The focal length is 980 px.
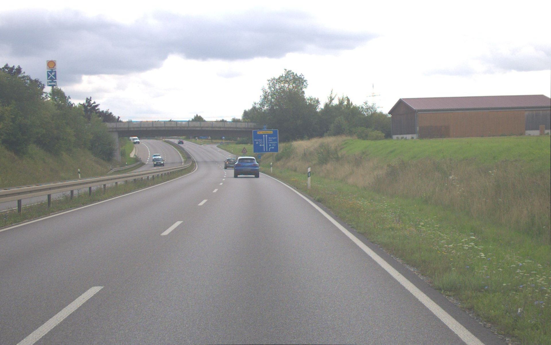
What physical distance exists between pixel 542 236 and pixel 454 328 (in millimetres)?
11056

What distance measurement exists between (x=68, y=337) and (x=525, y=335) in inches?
154

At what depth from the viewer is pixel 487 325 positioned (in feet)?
29.7

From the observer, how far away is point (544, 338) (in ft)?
26.2

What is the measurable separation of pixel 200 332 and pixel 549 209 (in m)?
13.9

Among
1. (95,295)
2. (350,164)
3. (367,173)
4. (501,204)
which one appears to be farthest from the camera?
(350,164)

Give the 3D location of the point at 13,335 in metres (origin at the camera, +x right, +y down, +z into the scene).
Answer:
(-2.24, 1.41, 8.44)

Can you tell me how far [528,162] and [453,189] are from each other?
288 cm

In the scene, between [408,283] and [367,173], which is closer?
[408,283]

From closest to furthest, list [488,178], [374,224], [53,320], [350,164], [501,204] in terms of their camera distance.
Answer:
[53,320], [374,224], [501,204], [488,178], [350,164]

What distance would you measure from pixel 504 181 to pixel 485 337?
57.6ft

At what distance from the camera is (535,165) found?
28.1 m

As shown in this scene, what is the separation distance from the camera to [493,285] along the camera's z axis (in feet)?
36.7

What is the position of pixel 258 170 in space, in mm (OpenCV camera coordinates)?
(-1162, 70, 73664)

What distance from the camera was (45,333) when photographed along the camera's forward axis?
8.54m

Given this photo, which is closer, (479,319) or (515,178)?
(479,319)

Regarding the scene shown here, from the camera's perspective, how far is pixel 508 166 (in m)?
30.2

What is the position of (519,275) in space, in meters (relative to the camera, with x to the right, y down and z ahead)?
(3.12, 1.34, 12.47)

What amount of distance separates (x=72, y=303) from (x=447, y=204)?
2057cm

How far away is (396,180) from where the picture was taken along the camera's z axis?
45.1 m

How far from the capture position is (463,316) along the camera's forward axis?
9.42 m

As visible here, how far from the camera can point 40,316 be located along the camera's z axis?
9.43m

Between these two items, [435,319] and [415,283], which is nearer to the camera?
[435,319]
